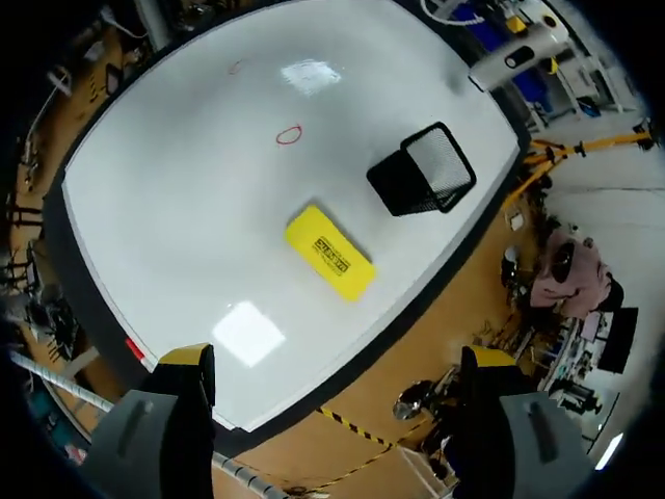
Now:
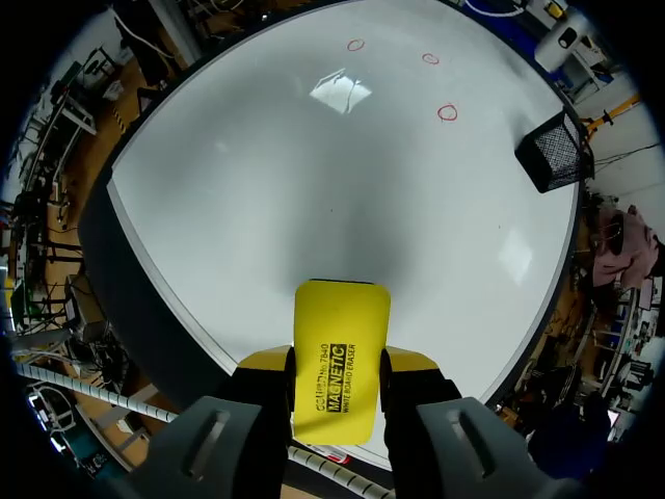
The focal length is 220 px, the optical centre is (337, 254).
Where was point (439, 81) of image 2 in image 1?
[302, 100]
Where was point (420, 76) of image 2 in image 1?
[283, 97]
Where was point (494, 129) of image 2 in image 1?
[347, 148]
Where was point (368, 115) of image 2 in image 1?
[212, 148]
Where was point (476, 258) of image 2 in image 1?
[275, 273]
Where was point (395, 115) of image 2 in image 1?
[234, 146]
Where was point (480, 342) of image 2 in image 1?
[281, 343]
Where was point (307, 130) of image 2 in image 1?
[169, 162]
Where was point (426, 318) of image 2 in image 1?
[227, 311]
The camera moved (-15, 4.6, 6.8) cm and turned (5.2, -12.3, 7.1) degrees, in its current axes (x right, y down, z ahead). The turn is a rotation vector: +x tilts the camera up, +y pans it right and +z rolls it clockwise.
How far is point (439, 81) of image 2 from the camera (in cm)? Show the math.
In image 1: (302, 100)
Lens distortion: too large to triangulate
Estimated depth ≈ 19.7 cm
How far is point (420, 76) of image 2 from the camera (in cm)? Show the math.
In image 1: (283, 97)
Lens distortion: too large to triangulate
Estimated depth ≈ 19.6 cm
